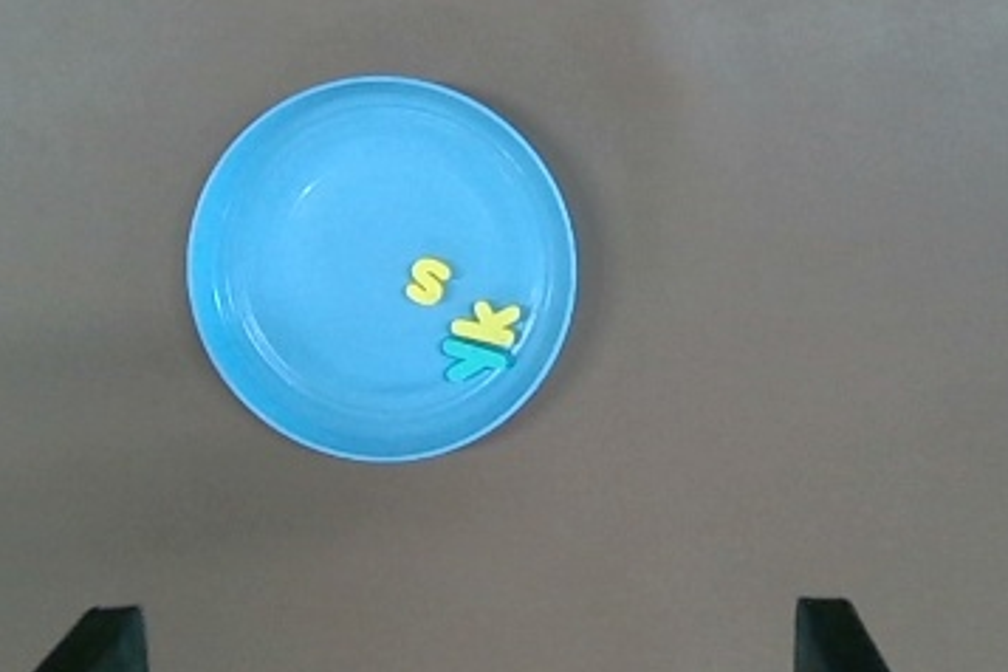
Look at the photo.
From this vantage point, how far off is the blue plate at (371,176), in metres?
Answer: Roughly 0.570 m.
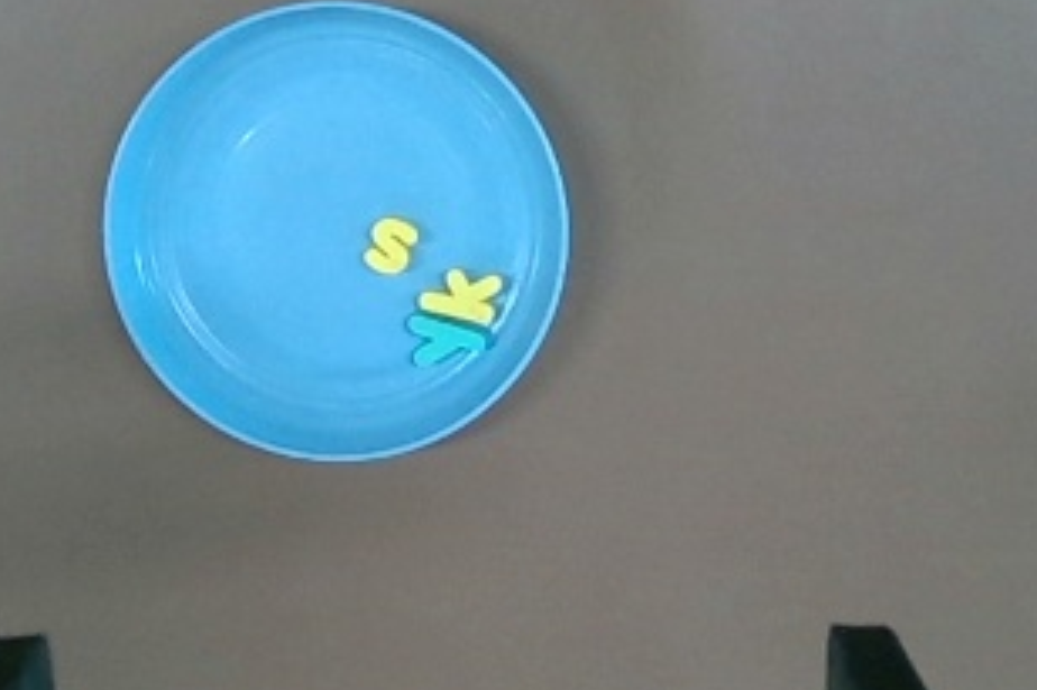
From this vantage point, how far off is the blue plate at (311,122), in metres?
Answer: Roughly 0.569 m.
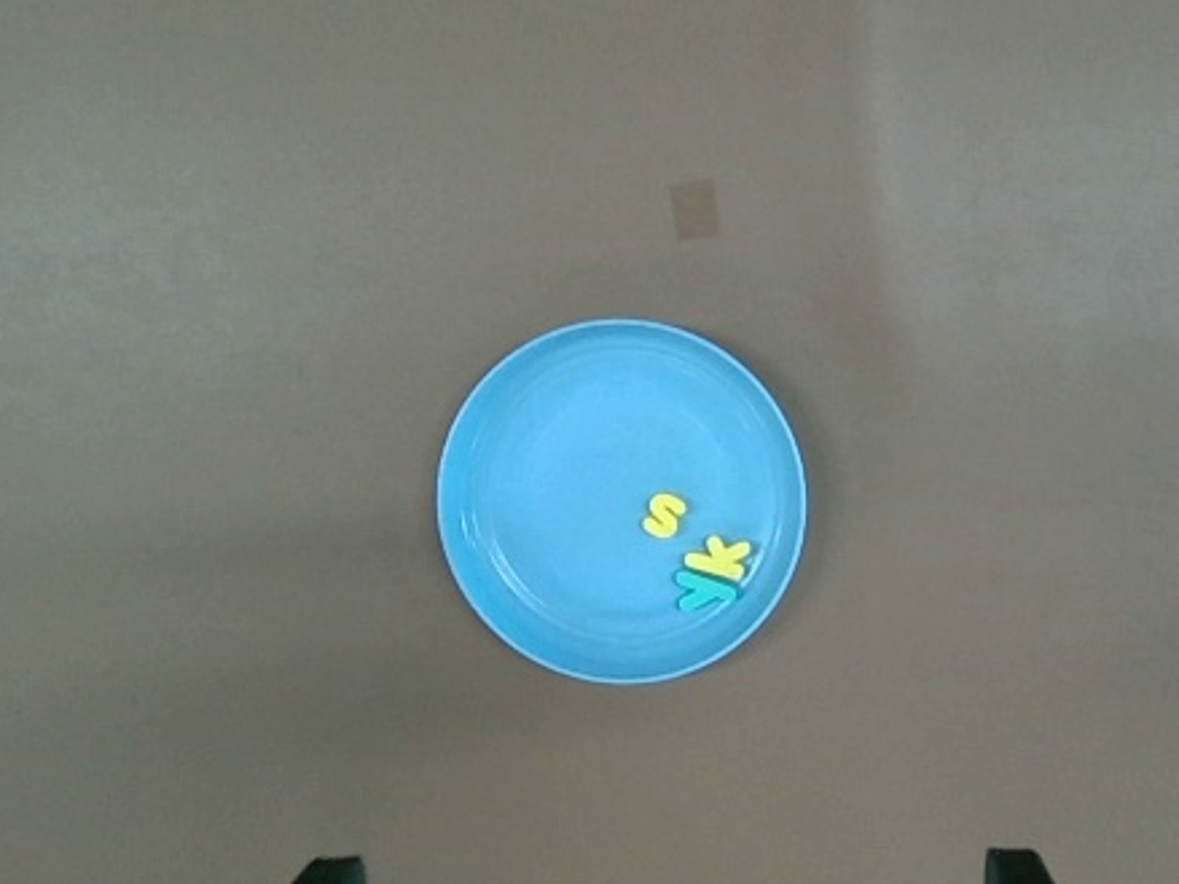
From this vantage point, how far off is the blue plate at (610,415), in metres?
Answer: Roughly 0.570 m.
